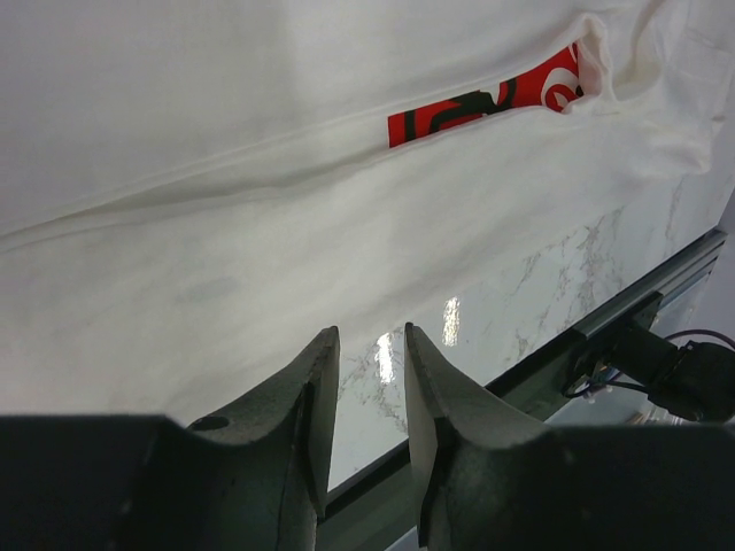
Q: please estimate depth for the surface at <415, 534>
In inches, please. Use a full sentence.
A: The surface at <415, 534> is at a depth of 18.8 inches.
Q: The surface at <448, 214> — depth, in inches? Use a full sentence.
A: From the lens, the surface at <448, 214> is about 11.1 inches away.
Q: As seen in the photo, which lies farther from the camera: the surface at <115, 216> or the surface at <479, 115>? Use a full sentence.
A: Depth comparison of the surface at <115, 216> and the surface at <479, 115>: the farther is the surface at <479, 115>.
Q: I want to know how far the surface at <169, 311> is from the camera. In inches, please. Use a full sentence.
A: The camera is separated from the surface at <169, 311> by 7.9 inches.
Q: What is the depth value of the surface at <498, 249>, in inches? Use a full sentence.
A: Looking through the camera, the surface at <498, 249> is about 13.2 inches away.
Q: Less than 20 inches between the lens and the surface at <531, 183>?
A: yes
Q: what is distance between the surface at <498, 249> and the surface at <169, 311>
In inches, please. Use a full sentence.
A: Measured point to point, the surface at <498, 249> and the surface at <169, 311> are 9.1 inches apart.
